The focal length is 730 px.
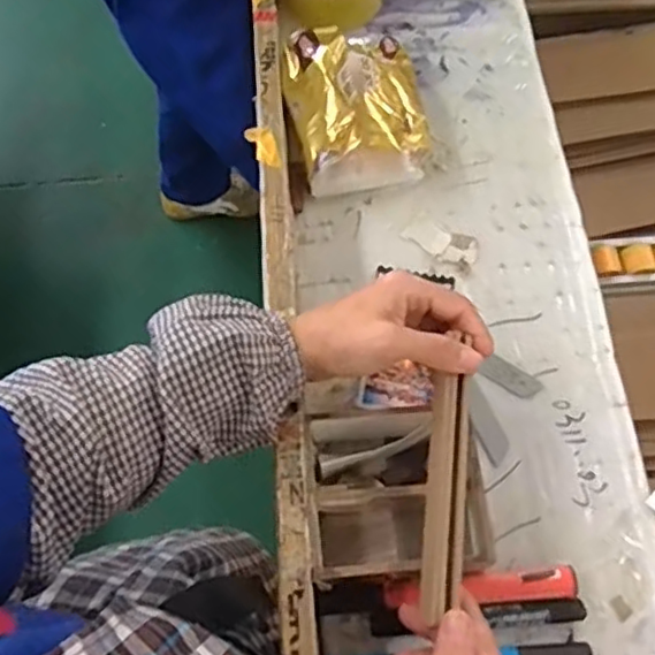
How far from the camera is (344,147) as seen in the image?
0.57 meters

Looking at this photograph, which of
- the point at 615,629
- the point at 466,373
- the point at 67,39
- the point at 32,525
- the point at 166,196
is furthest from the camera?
the point at 67,39

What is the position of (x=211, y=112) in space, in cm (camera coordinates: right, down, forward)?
(-16.0, -29.6, 99.3)

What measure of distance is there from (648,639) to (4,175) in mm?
1749

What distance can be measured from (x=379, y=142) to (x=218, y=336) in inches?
9.11

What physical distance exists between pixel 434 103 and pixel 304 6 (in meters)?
0.15

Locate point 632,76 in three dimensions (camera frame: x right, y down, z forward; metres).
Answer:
(0.502, -0.412, 1.173)

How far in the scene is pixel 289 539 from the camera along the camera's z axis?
0.44 meters

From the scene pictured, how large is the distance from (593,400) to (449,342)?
6.54 inches

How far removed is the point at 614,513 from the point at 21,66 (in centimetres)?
189.7

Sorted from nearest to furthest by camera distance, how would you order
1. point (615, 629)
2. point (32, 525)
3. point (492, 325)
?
point (32, 525)
point (615, 629)
point (492, 325)

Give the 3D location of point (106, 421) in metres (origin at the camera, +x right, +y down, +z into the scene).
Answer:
(-0.117, 0.050, 0.395)

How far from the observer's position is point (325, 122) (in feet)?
1.92

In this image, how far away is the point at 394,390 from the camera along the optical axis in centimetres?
53.2

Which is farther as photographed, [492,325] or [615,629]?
[492,325]

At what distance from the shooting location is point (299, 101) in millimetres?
594

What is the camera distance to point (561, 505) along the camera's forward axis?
50.3cm

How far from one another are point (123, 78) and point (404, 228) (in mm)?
1419

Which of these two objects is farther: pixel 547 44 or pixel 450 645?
pixel 547 44

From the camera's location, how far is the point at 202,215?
160.4 centimetres

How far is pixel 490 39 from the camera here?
2.110 ft

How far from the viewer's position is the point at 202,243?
1668mm

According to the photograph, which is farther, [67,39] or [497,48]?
[67,39]
